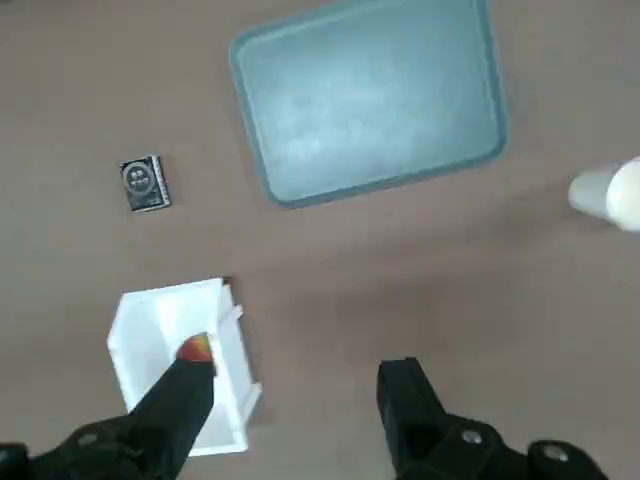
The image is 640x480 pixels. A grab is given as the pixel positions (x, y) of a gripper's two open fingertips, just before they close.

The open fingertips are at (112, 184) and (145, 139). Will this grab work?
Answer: No

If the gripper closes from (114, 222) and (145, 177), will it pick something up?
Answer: No

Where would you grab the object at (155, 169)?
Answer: [[135, 157], [162, 212]]

